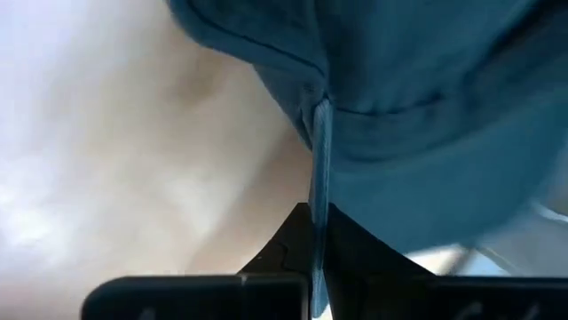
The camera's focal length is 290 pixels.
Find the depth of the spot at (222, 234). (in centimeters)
Approximately 13.0 centimeters.
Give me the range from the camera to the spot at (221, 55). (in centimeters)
Approximately 10.4 centimeters.
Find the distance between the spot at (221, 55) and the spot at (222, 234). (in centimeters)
Approximately 7.6 centimeters.
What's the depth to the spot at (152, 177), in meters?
Approximately 0.109 meters.
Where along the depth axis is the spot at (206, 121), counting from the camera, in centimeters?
Approximately 11.0 centimeters.
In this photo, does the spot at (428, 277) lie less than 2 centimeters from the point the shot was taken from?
No.
